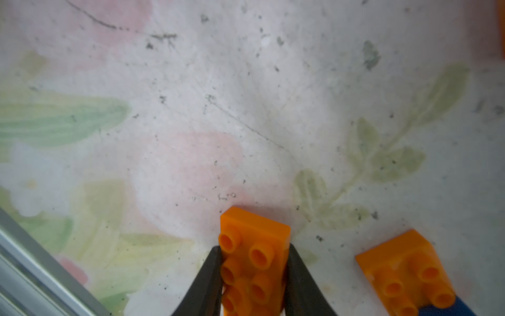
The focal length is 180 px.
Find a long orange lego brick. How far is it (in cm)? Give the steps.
Position in the image: (255, 240)
Edges: (223, 260), (285, 265)
Size in pixels = sqrt((285 - 223)**2 + (265 - 260)**2) = 62 px
True size ~ 2.9 cm
Distance from the camera = focal length * true size / size in pixels = 180 * 2.9 / 62 = 8.4 cm
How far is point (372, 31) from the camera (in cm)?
6.7
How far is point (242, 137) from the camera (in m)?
0.082
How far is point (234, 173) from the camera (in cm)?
8.7
